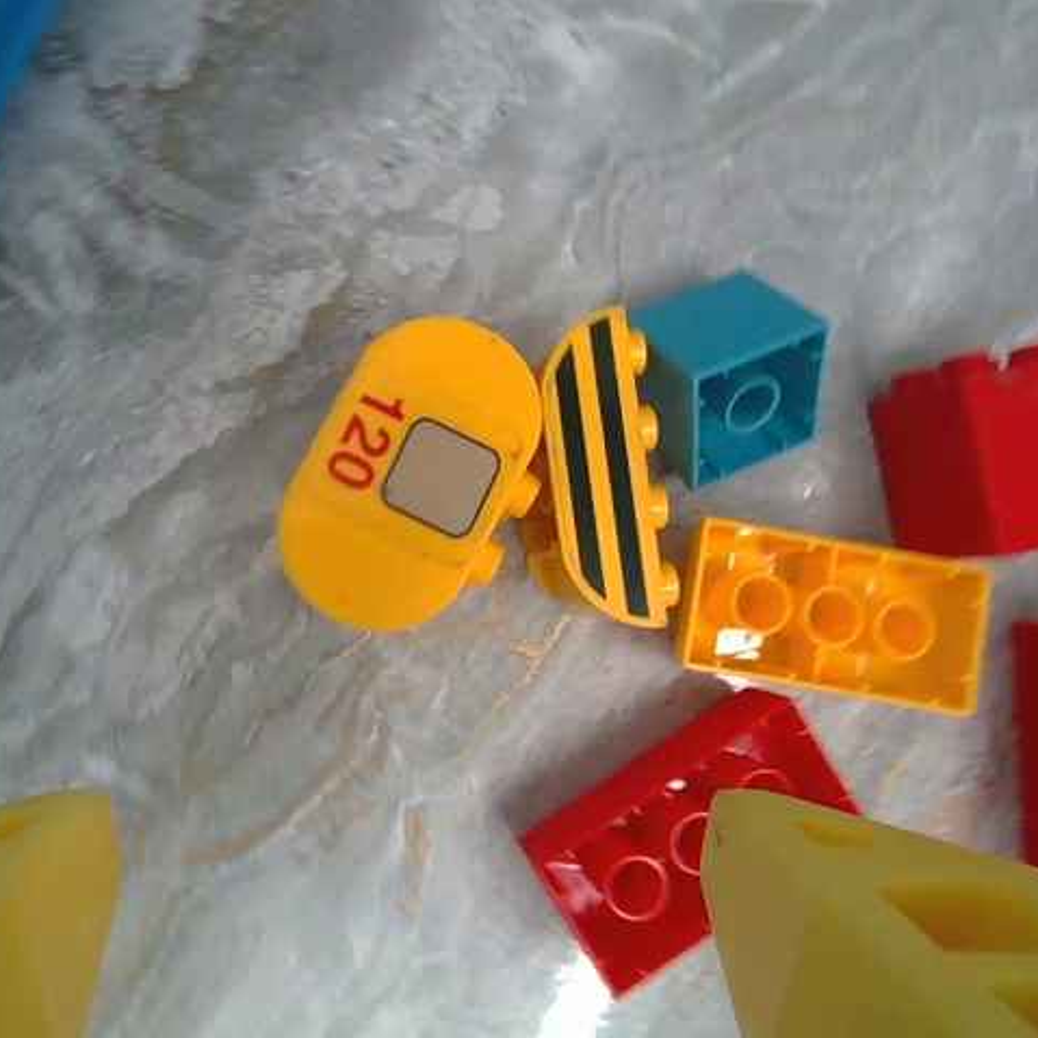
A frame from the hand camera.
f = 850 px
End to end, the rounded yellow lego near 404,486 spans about 6.2 cm.
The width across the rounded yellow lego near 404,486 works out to 3.8 cm.
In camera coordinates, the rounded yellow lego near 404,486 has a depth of 16.1 cm.
